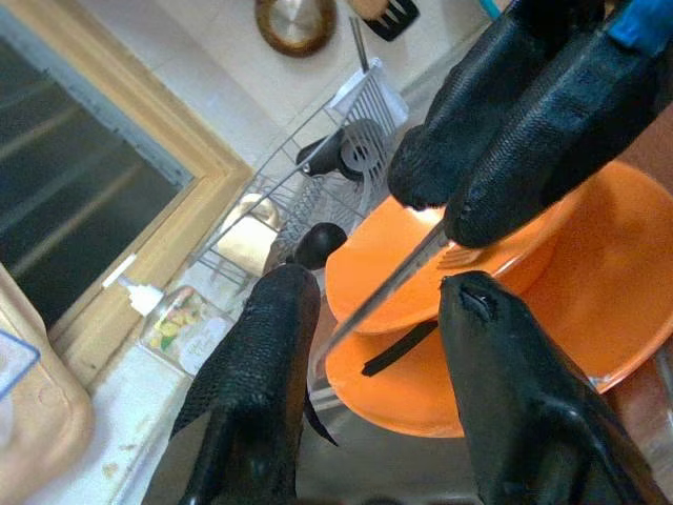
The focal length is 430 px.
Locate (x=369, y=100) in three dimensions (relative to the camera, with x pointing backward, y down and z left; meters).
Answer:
(-0.620, -0.225, -0.043)

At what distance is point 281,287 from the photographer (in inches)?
3.45

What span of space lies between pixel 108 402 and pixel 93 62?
54.2cm

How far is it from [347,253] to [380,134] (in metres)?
0.338

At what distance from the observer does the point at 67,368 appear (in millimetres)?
464

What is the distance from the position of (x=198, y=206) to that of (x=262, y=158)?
0.189m

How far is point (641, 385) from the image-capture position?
6.95 inches

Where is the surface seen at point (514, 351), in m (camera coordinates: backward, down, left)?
(-0.068, 0.016, -0.028)

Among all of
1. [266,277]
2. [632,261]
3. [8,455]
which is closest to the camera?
[266,277]

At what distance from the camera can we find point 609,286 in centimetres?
20.8

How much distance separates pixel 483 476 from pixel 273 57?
862 mm

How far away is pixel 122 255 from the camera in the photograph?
0.624 metres

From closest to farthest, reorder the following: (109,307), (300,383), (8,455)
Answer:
(300,383) < (8,455) < (109,307)

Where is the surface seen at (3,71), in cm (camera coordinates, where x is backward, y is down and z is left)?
(-63.1, -27.5, 50.2)

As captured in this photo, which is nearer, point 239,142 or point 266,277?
point 266,277

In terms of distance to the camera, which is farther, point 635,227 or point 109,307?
point 109,307

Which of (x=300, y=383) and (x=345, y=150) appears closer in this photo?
(x=300, y=383)

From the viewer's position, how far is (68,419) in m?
0.425

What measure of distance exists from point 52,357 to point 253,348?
48.4cm

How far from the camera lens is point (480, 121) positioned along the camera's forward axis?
0.401 feet

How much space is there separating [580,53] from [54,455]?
1.677ft

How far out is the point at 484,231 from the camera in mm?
94

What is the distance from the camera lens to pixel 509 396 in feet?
0.212
